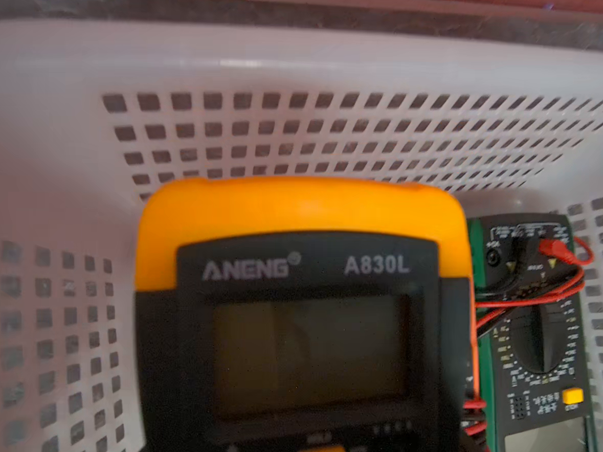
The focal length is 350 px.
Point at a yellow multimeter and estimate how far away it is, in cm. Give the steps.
Location: (298, 223)
Opposite edges: (138, 368), (470, 368)
Apparent size = 470 − 138 = 332 px
Real size ≈ 6.8 cm
Distance = focal length × real size ÷ apparent size = 350 × 6.8 ÷ 332 = 7.2 cm
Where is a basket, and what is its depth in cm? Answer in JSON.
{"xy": [192, 42], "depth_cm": 10.6}
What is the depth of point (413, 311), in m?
0.073
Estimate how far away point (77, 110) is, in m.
0.109
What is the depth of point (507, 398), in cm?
19.6
